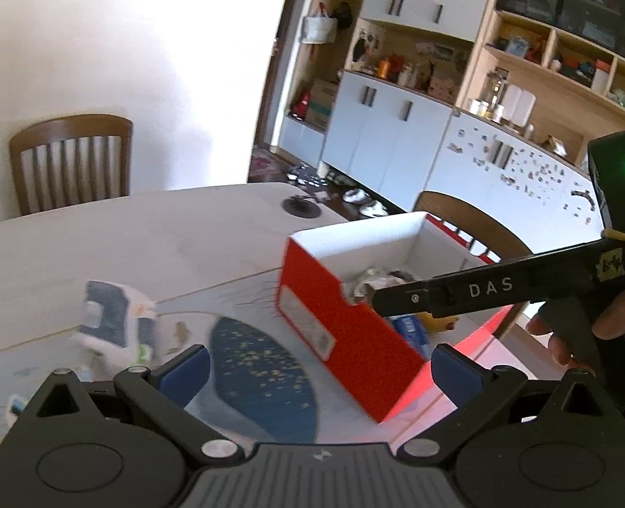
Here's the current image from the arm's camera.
The scene depth at point (281, 151) is 328.0 centimeters.
From the look of it, point (424, 39) is 219.6 centimeters from the camera.
The camera sees point (282, 86) at a depth of 297.6 centimeters.
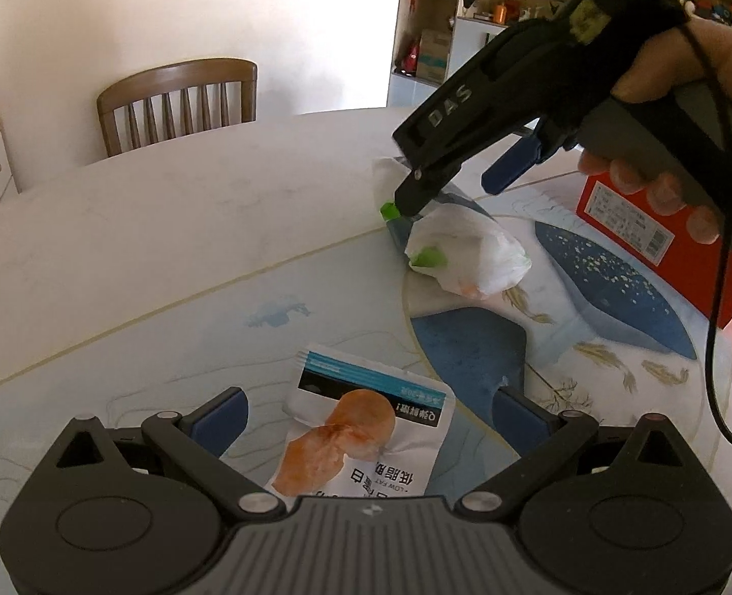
The scene depth at point (459, 120) is 13.5 centimeters.
From the look of it, point (304, 124) is 47.0 centimeters from the camera.
The camera sees point (251, 150) at a depth of 39.3 centimeters.
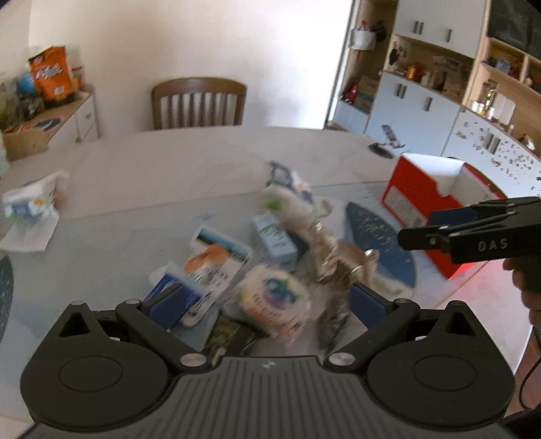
The scene depth at point (405, 148) is 220.5 centimeters.
From the look of it, point (230, 413) is 4.1 centimeters from the camera.
The camera sees point (430, 301) at a depth of 29.4 centimeters.
